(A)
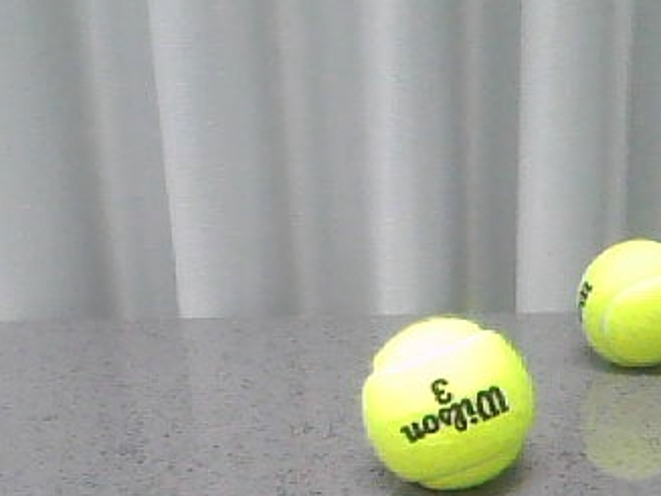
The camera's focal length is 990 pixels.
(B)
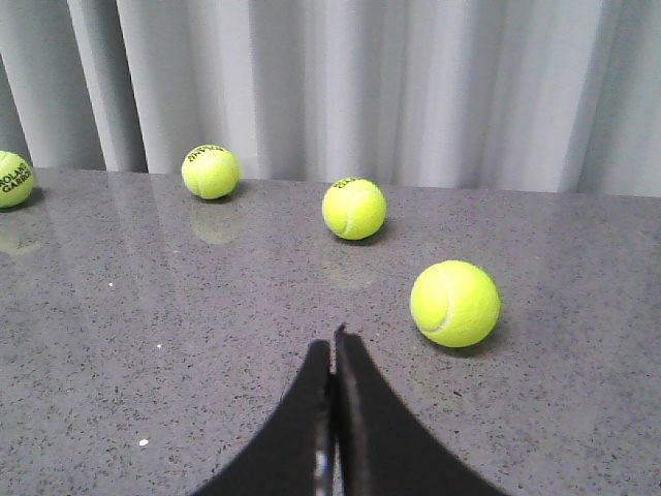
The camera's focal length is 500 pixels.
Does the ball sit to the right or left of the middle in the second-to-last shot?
Right

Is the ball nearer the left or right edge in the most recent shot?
Right

